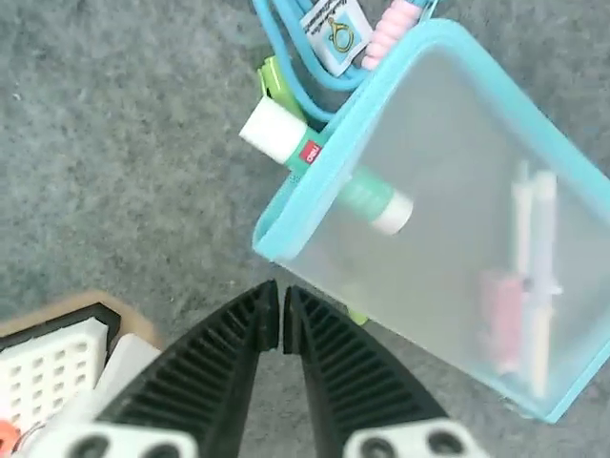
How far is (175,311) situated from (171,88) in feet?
0.348

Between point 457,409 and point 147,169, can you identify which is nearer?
point 147,169

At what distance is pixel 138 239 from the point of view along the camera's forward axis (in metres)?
0.203

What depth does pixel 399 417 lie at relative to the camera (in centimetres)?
8.3

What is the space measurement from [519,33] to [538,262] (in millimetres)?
114

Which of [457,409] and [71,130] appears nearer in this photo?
[71,130]

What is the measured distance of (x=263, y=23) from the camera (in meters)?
0.183

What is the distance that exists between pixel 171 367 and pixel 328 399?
0.114 ft

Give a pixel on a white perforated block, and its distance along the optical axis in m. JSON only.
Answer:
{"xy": [49, 366], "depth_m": 0.197}

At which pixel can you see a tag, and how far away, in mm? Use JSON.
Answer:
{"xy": [334, 28], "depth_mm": 188}

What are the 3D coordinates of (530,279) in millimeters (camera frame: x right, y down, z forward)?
(115, 26, 230)

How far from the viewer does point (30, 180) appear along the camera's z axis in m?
0.189

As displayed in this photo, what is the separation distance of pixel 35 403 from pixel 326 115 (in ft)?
0.623

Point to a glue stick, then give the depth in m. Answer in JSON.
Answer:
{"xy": [277, 132], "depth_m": 0.175}

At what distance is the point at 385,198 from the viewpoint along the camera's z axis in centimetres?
19.7

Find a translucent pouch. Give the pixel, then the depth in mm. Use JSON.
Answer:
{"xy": [457, 248], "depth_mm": 220}

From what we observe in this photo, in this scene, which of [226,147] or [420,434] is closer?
[420,434]

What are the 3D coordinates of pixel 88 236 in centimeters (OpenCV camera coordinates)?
(-10.4, 0.3, 19.9)

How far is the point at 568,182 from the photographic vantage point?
214mm

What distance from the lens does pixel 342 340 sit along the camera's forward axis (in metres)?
0.108

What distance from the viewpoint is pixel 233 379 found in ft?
0.309
